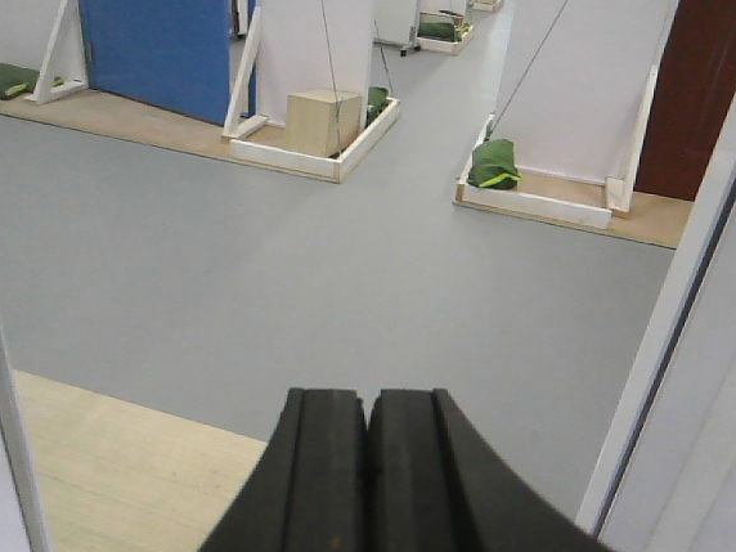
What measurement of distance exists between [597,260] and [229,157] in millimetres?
1698

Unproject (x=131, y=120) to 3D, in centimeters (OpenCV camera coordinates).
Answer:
(-120.8, -79.8, 326.1)

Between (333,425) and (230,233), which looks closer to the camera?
(333,425)

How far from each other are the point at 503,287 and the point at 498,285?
2.2 cm

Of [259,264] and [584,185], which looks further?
[584,185]

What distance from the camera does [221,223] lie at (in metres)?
2.417

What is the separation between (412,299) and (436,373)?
1.230ft

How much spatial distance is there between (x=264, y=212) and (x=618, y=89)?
1716 mm

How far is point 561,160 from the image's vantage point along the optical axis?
315.4 centimetres

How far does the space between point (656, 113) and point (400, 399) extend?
320.5cm

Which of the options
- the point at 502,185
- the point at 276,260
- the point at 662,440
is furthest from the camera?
the point at 502,185

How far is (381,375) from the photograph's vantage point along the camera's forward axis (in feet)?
5.720

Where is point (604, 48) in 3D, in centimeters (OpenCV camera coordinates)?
(105.6, -102.2, 285.7)

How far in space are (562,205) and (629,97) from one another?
67.6cm

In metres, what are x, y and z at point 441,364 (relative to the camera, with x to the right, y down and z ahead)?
(0.210, 0.253, 1.811)

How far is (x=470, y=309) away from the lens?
207.4cm

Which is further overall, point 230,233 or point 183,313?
point 230,233

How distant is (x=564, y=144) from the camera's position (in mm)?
3110

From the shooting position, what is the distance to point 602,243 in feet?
8.505

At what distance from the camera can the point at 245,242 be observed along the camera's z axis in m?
2.305

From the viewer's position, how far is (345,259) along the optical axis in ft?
7.444

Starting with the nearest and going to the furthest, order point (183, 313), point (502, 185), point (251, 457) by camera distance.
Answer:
point (251, 457)
point (183, 313)
point (502, 185)

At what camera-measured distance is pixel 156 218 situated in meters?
2.409
